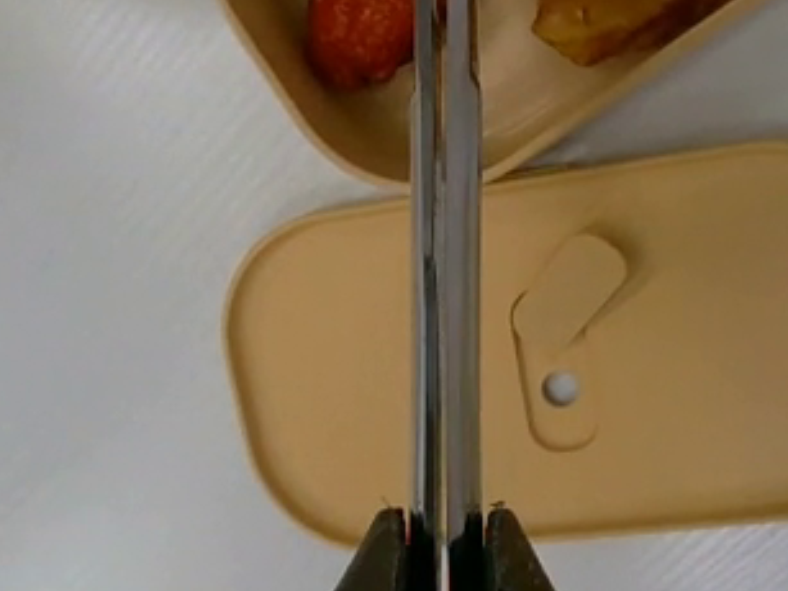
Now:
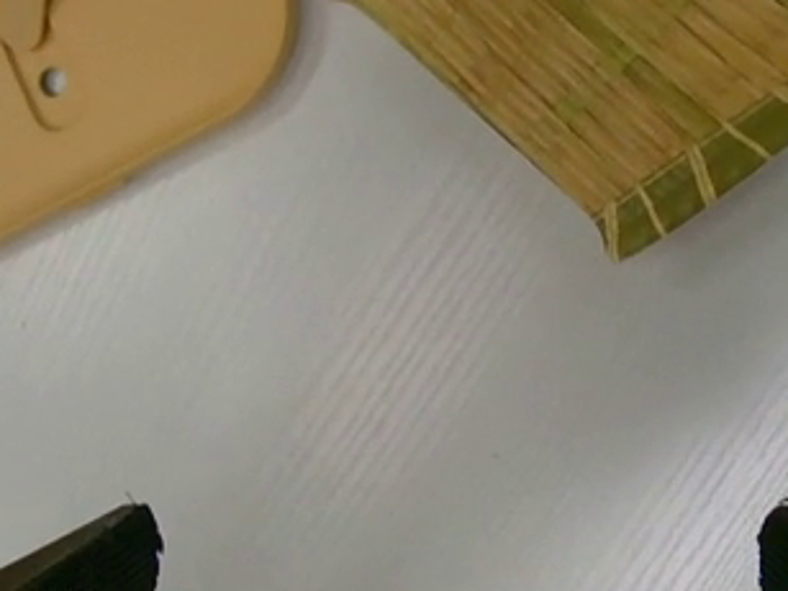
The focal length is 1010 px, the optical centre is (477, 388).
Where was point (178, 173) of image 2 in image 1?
[683, 533]
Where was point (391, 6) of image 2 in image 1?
out of view
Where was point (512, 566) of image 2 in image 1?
out of view
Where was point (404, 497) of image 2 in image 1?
out of view
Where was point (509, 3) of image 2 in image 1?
out of view
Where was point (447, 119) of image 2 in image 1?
out of view
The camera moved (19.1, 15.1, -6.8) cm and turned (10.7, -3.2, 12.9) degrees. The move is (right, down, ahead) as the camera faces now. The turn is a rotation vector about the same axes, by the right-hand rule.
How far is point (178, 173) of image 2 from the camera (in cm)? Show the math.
Match in image 1: (683, 533)
Lens distortion: small
With the camera's turn undone = (683, 533) rotated by (-10.7, 3.2, -12.9) degrees = (803, 675)
Parallax in x = 803 − 178 = 625 px
Pixels from centre = 803 − 477 = 326 px
Depth = (focal length × move right − pixels from centre × move ahead) ÷ parallax = (1010 × 19.1 − 326 × (-6.8)) ÷ 625 = (19291 − (-2216.8)) ÷ 625 = 21507.8 ÷ 625 = 34.4 cm
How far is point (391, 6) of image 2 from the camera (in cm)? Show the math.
Match in image 1: out of view, so can't triangulate
Depth ≈ 29.6 cm
